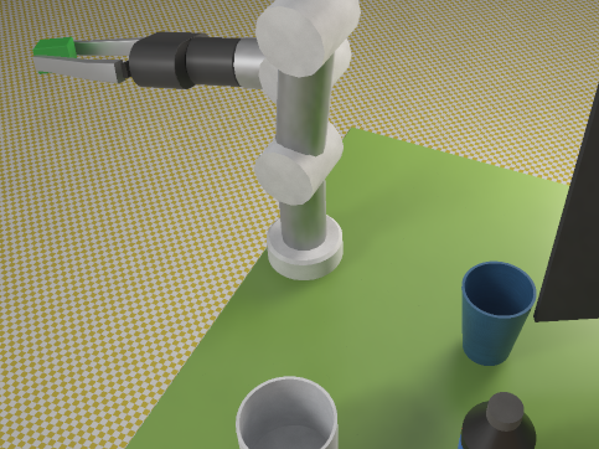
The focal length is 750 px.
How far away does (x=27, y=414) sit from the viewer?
1.540 metres

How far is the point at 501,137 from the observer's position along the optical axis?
2.091 metres

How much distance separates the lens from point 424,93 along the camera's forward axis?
225.1 cm

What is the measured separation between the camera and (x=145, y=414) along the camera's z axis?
5.000ft

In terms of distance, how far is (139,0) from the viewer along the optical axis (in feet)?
8.882

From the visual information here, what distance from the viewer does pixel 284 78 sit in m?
0.727

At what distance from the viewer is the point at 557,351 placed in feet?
2.669

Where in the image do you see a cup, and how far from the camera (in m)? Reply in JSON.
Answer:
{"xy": [495, 298], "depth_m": 0.808}

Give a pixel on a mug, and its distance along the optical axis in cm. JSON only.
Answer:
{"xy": [285, 437], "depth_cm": 75.6}

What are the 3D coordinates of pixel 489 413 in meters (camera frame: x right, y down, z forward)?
(0.158, 0.158, 0.618)

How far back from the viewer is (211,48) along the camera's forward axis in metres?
0.808
